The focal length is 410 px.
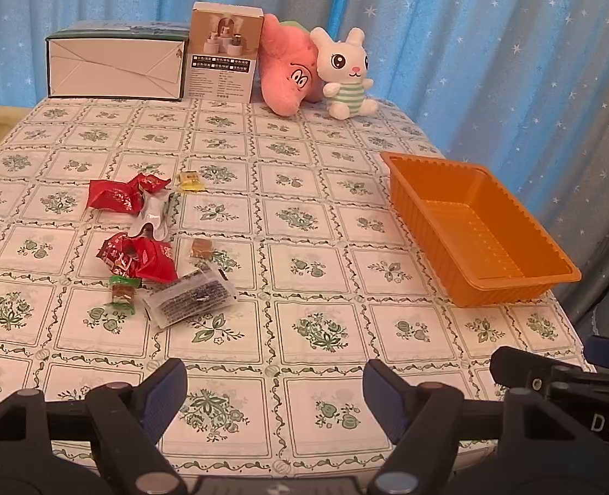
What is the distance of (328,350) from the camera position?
371mm

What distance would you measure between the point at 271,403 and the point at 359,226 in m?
0.28

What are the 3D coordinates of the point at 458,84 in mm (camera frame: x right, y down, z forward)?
(422, -445, 998)

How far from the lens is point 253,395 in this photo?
0.32 m

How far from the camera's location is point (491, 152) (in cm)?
106.3

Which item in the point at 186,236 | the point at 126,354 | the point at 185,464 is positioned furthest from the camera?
the point at 186,236

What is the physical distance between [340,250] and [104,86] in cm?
55.0

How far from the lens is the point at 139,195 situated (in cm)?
45.9

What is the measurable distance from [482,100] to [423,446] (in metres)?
1.14

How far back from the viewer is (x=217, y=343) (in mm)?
350

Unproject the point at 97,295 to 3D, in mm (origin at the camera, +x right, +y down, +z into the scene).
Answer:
(-197, 45, 354)

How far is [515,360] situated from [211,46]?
72.2 centimetres

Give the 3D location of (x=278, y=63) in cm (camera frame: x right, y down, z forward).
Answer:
(-4.6, -36.3, 74.6)

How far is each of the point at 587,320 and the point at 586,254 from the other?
259 millimetres

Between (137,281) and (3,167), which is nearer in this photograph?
(137,281)

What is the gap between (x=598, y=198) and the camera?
1064mm

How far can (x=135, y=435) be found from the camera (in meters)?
0.07

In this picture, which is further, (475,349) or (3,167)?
(3,167)

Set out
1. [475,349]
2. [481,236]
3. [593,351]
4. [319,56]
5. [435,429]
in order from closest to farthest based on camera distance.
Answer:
[435,429]
[593,351]
[475,349]
[481,236]
[319,56]

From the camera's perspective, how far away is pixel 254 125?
692 mm

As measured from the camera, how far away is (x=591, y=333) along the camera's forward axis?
1.15 meters

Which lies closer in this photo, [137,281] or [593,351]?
[593,351]

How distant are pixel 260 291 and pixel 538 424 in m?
0.35
